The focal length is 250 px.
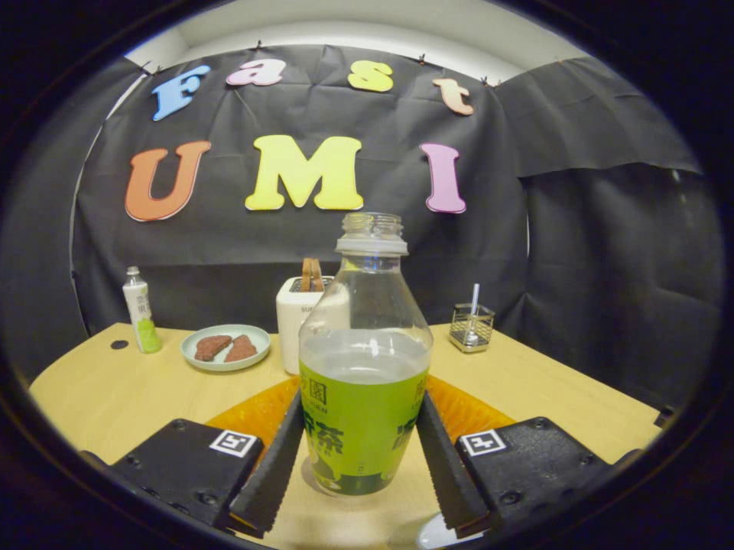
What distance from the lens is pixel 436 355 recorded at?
0.49 m

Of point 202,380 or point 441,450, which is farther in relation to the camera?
point 202,380

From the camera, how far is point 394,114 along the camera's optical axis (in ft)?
2.33

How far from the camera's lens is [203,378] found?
1.065 ft

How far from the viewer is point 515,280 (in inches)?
35.61

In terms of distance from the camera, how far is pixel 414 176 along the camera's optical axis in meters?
0.73

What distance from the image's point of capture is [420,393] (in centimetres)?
10.1

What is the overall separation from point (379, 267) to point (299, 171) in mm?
660

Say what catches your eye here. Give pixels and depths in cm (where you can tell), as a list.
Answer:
- orange coaster (256,412): 9.1 cm
- light wooden bench (118,389)
- small capped bottle (141,309)
- white toaster (297,325)
- small wire mesh holder (470,326)
- pale green plate (226,347): 44.3 cm

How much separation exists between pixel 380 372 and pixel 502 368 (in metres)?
0.44

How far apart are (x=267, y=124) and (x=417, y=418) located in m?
0.87

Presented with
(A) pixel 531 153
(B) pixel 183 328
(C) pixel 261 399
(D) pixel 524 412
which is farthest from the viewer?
(A) pixel 531 153

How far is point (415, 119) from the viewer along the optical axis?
732 mm

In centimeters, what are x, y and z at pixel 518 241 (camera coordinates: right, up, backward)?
(64.1, 16.8, -88.9)

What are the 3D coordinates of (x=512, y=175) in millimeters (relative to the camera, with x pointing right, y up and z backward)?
(647, 511, -862)

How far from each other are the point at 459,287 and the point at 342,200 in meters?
0.51

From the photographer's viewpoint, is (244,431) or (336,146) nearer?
(244,431)

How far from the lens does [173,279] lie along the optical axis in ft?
1.75
